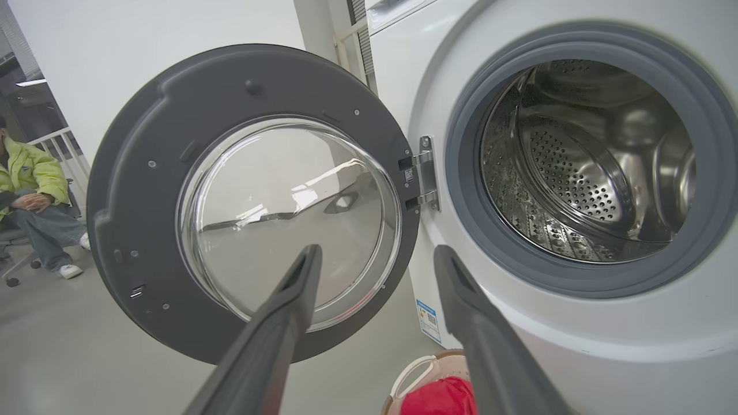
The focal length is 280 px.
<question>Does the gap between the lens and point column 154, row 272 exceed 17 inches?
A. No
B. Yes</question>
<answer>A. No</answer>
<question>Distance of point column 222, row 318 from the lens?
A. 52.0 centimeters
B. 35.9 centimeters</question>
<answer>B. 35.9 centimeters</answer>
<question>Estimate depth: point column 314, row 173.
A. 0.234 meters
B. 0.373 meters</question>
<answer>B. 0.373 meters</answer>
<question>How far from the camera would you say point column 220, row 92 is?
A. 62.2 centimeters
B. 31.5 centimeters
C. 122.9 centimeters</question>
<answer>B. 31.5 centimeters</answer>
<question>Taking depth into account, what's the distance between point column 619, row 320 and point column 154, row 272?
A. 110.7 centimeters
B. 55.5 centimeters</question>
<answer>B. 55.5 centimeters</answer>
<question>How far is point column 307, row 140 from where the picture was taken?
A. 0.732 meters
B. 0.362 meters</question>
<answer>B. 0.362 meters</answer>
